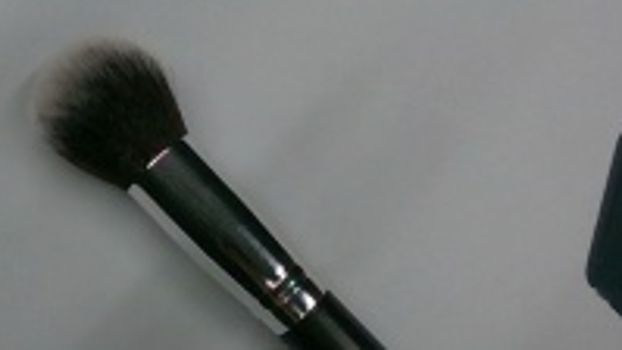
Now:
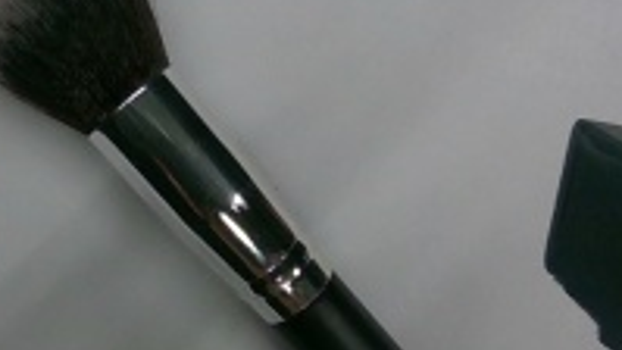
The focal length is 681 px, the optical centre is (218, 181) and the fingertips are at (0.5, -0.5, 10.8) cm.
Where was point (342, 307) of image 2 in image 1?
[338, 320]
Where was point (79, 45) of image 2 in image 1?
[119, 119]
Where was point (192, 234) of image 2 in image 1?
[210, 262]
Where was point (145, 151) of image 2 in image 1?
[172, 198]
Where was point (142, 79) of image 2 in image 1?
[166, 144]
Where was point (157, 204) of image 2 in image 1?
[184, 241]
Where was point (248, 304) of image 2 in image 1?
[258, 318]
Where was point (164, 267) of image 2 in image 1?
[182, 291]
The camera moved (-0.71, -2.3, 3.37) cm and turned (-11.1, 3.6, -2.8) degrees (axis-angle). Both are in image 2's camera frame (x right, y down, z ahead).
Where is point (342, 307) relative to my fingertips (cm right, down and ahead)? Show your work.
In image 1: (338, 320)
Lens distortion: small
Corrected for the turn = (338, 320) rotated by (11.1, -3.6, 2.8) degrees = (289, 190)
Disparity in y = 190 - 307 = -117 px
Pixels from centre = 190 - 181 = 9 px
Depth = (focal length · move down - pixels from centre · move ahead) / disparity = (681 · (-2.3) - 9 · 3.37) / (-117) = (-1566.3 - 30.33) / (-117) = -1596.63 / (-117) = 13.6 cm
Right of the camera = (x - centre x) · depth / focal length = (342 - 218) · 13.6 / 681 = 2.5 cm
Down from the camera = (y - centre y) · depth / focal length = (307 - 181) · 13.6 / 681 = 2.5 cm
From the fingertips = (right, down, depth) - fingertips = (2.5, 2.5, 13.6) - (0.5, -0.5, 10.8) = (2.0, 3.0, 2.8) cm
If I closed now, would that point be between the fingertips? no
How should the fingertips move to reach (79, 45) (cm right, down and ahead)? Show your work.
In image 1: (119, 119)
Lens distortion: small
Corrected for the turn = (119, 119) rotated by (11.1, -3.6, 2.8) degrees = (77, -26)
Disparity in y = -26 - 45 = -71 px
Pixels from centre = -26 - 181 = -207 px
Depth = (focal length · move down - pixels from centre · move ahead) / disparity = (681 · (-2.3) - (-207) · 3.37) / (-71) = (-1566.3 - (-697.59)) / (-71) = -868.71 / (-71) = 12.2 cm
Right of the camera = (x - centre x) · depth / focal length = (79 - 218) · 12.2 / 681 = -2.5 cm
Down from the camera = (y - centre y) · depth / focal length = (45 - 181) · 12.2 / 681 = -2.4 cm
From the fingertips = (right, down, depth) - fingertips = (-2.5, -2.4, 12.2) - (0.5, -0.5, 10.8) = (-3.0, -1.9, 1.4) cm
If I closed now, would that point be between the fingertips? no
